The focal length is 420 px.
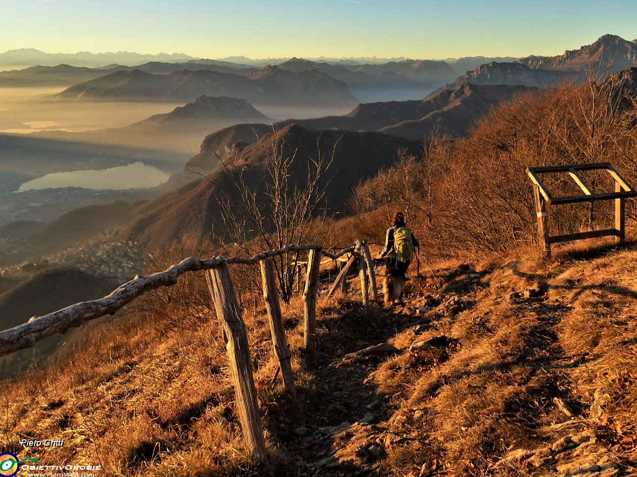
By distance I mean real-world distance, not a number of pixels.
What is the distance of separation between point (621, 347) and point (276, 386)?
401 centimetres

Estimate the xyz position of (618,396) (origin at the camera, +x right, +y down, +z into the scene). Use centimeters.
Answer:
(286, 150, 404)

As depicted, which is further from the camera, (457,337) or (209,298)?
(209,298)

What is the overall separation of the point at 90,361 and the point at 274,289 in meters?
7.82

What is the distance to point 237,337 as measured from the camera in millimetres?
4063

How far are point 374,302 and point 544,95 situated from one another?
241 feet

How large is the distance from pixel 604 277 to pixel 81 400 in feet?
28.6

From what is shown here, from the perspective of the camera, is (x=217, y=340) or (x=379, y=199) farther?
(x=379, y=199)

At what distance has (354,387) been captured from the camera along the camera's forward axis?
586 centimetres

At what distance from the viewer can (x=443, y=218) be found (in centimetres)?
2216

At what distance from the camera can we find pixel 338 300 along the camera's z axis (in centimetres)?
855

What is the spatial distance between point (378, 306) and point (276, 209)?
11.4 ft

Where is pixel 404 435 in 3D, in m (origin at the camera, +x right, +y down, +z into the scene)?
(0.90, 2.06, 4.45)

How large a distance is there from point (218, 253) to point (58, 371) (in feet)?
19.9

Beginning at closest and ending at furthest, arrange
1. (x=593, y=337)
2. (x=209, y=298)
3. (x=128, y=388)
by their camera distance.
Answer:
(x=593, y=337)
(x=128, y=388)
(x=209, y=298)

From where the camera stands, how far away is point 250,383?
409 centimetres

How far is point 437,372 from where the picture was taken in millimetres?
5470

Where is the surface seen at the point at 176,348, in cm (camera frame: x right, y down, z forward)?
(-304, 236, 914)

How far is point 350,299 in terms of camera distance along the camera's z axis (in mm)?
8738

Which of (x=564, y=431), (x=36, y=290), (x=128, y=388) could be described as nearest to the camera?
(x=564, y=431)

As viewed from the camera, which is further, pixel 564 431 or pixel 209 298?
pixel 209 298

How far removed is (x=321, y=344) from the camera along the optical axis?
7.08 m

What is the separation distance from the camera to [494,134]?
50894 mm
